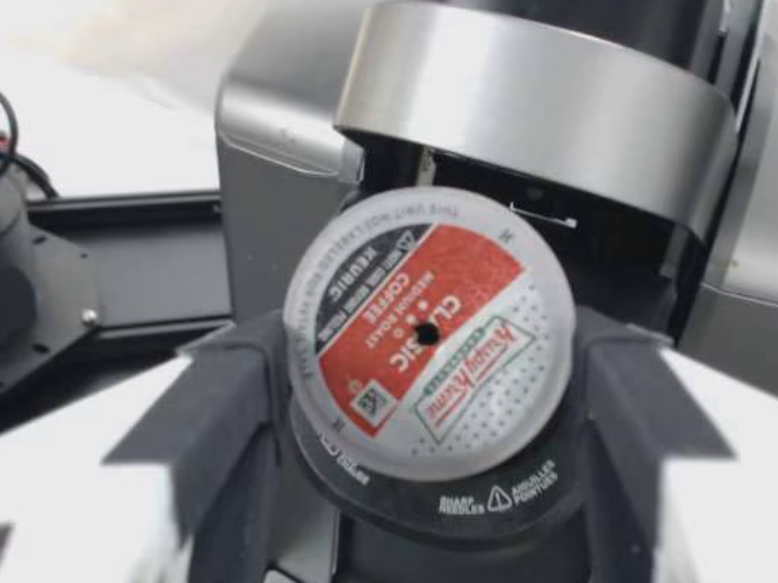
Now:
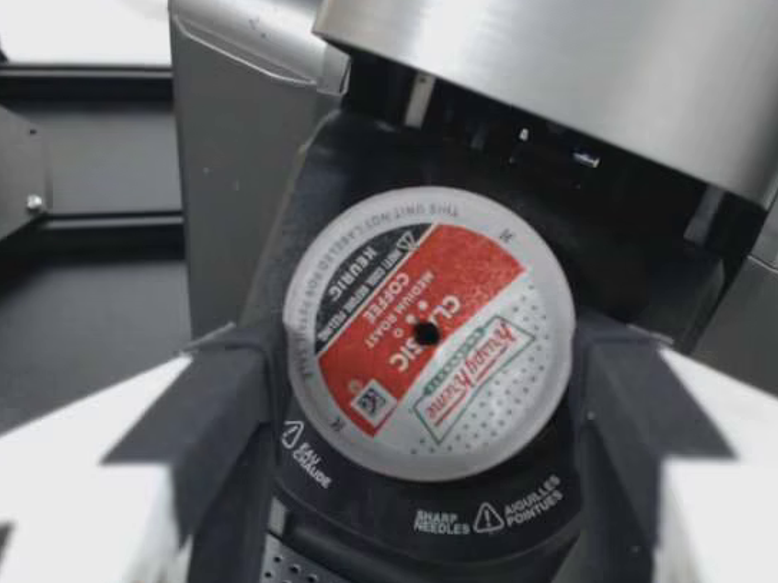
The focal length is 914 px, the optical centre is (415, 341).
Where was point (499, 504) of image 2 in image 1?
[506, 484]
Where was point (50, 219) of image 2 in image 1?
[105, 330]
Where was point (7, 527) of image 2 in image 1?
on the gripper
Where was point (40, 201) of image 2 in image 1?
[94, 314]
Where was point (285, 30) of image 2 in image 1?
[310, 137]
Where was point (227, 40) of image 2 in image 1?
[263, 147]
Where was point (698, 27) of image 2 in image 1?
[614, 95]
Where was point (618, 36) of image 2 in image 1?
[556, 106]
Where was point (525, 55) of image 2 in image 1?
[490, 124]
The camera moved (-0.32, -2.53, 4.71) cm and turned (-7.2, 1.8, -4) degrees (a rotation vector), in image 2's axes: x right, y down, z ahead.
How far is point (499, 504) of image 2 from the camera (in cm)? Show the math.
Match in image 1: (506, 484)
Lens distortion: small
Corrected for the turn = (506, 484) rotated by (7.2, -1.8, 4) degrees = (470, 373)
Disparity in y = 373 - 504 = -131 px
Pixels from centre = 373 - 341 = 32 px
Depth = (focal length * move down - pixels from centre * move ahead) / disparity = (914 * (-2.53) - 32 * 4.71) / (-131) = (-2312.42 - 150.72) / (-131) = -2463.14 / (-131) = 18.8 cm
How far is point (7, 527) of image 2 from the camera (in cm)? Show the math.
Match in image 1: it moves with the camera, so can't triangulate
Estimated depth ~ 6.3 cm
